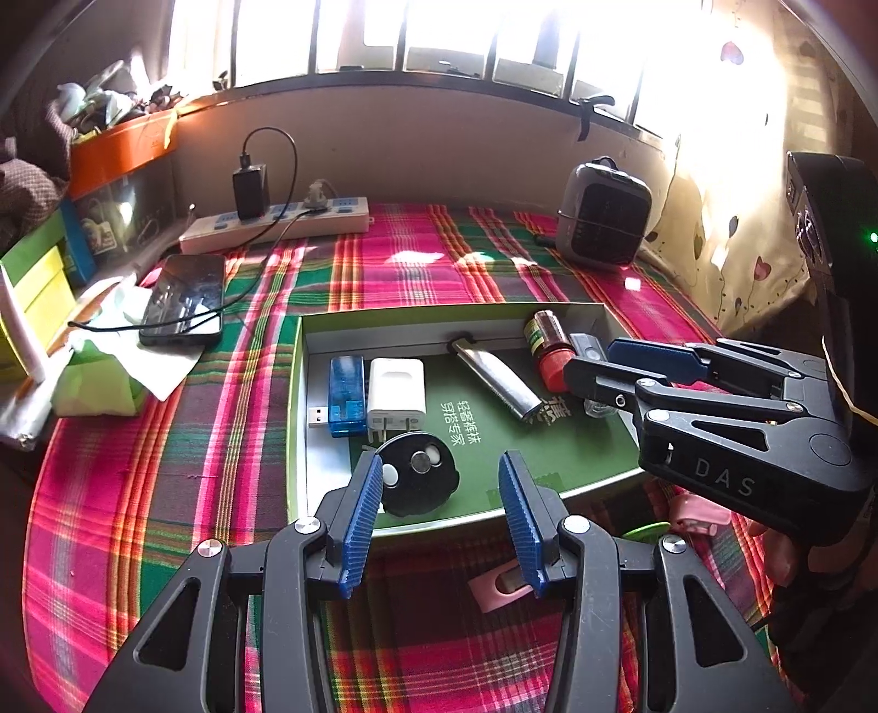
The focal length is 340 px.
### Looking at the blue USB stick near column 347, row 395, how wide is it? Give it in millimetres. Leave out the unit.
22

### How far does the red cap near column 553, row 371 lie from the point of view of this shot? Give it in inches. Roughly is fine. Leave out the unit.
8

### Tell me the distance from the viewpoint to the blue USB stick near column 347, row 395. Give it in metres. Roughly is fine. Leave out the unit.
0.19

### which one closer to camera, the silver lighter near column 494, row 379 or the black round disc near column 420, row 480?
black round disc

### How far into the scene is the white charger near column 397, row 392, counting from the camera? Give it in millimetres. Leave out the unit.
188

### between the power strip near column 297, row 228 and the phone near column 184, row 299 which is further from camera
power strip

